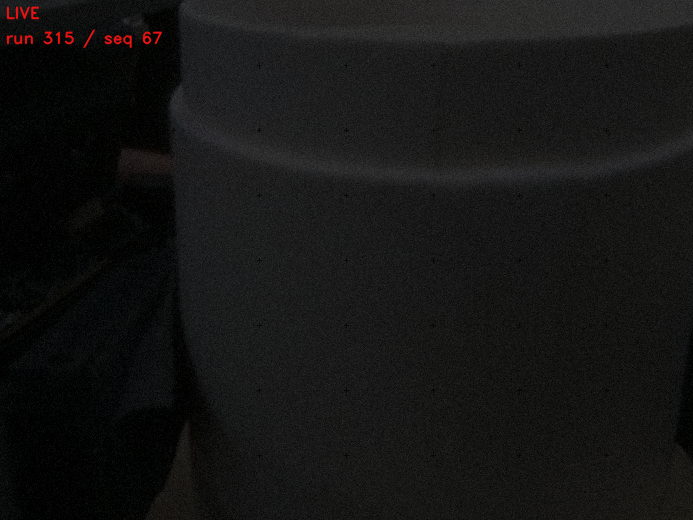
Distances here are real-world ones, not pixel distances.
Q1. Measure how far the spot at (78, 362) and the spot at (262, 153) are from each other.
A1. 1 inch

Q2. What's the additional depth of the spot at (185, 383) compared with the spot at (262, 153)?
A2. 1 inch

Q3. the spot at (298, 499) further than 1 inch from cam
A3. Yes

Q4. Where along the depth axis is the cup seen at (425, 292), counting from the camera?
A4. 2 inches

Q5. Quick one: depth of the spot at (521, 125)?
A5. 2 inches

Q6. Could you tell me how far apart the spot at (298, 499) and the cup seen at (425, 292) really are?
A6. 1 inch

